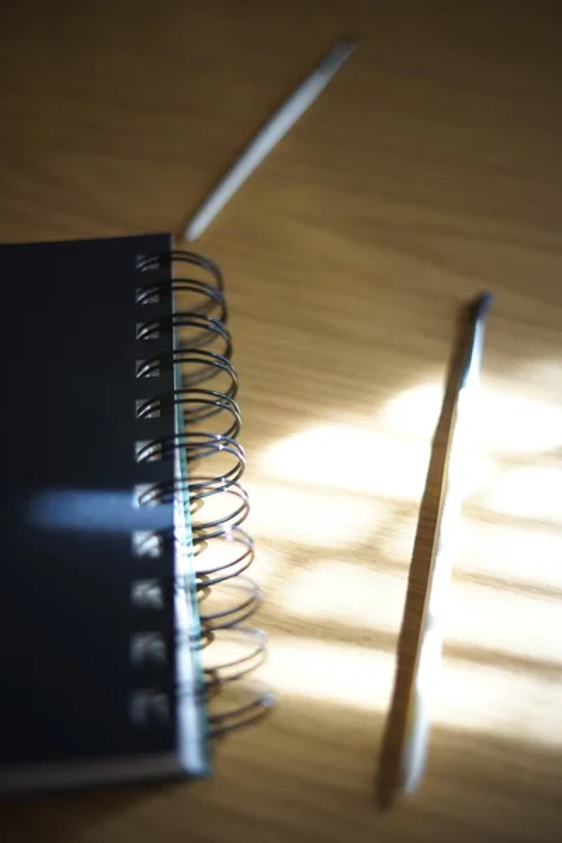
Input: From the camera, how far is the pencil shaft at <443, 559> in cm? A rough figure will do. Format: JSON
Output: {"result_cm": 39}
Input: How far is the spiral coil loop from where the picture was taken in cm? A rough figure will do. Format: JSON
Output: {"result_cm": 42}
